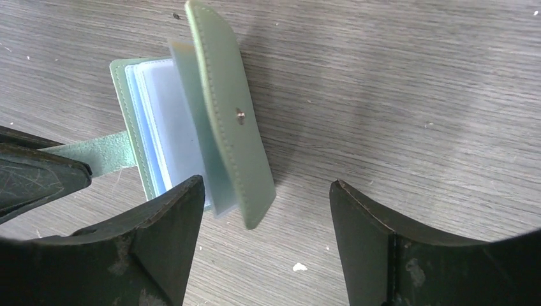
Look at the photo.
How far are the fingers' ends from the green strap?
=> 0.090 metres
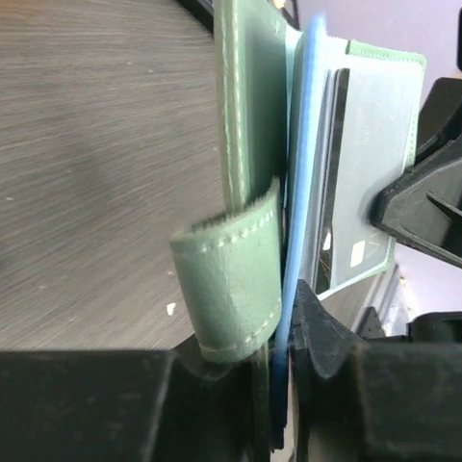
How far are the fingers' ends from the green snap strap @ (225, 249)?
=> 0.089 metres
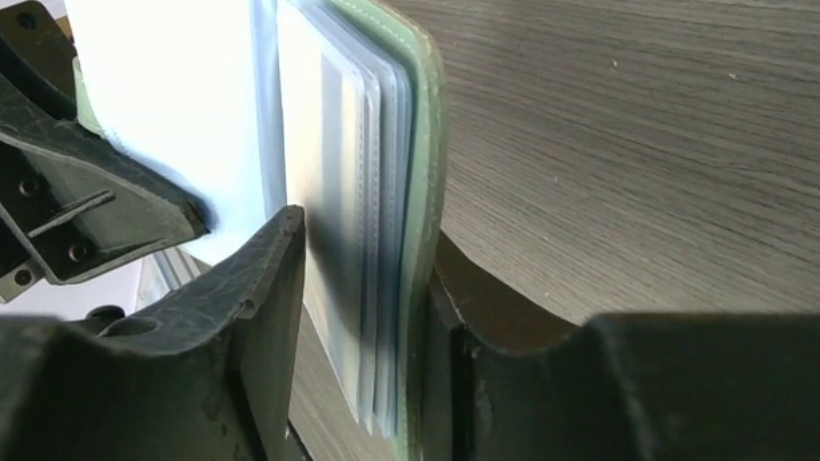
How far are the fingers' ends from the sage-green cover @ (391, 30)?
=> 0.060 metres
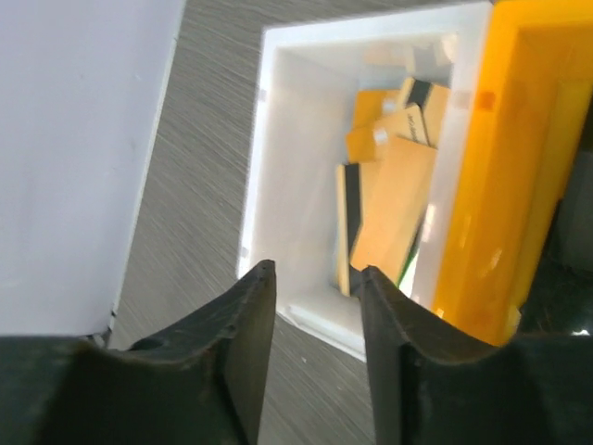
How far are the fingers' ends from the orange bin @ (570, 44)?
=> 0.122 metres
